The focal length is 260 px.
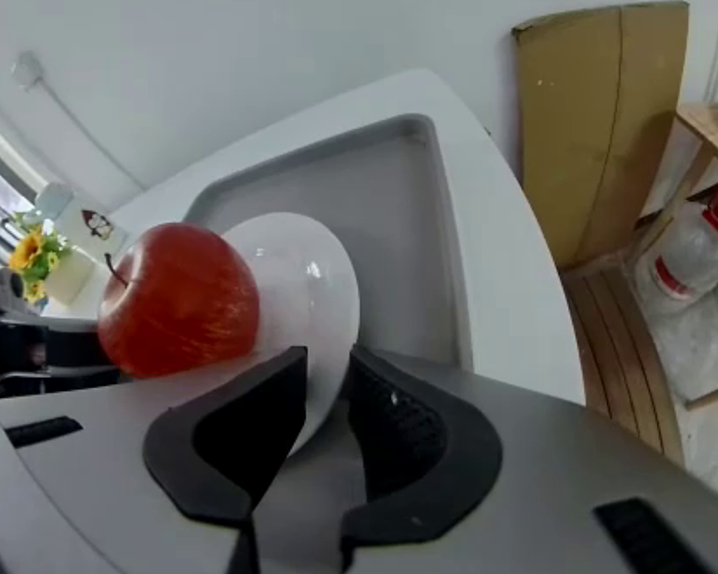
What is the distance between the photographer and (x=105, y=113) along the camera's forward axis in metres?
0.385

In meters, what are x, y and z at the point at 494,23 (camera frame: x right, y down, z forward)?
(0.289, -0.478, 0.321)

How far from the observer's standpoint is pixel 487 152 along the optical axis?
0.553 feet

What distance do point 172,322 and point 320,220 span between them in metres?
0.121

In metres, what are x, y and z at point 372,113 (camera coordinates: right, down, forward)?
(0.021, -0.193, 0.255)

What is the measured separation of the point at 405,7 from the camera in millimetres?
301

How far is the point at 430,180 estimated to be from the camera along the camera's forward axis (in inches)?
6.41

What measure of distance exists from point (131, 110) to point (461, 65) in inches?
30.97

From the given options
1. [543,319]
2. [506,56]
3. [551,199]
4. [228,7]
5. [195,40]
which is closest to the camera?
[543,319]

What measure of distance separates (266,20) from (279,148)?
0.977ft

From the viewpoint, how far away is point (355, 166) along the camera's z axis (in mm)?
195

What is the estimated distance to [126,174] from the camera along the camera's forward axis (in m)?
0.561

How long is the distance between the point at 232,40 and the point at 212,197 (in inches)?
14.82

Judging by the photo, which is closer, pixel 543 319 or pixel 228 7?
pixel 543 319

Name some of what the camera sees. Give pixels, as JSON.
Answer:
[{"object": "plate", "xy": [299, 275]}, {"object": "apple", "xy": [178, 300]}]

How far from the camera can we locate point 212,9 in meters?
0.257

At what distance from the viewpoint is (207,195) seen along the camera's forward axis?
248mm

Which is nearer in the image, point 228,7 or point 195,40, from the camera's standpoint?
point 228,7
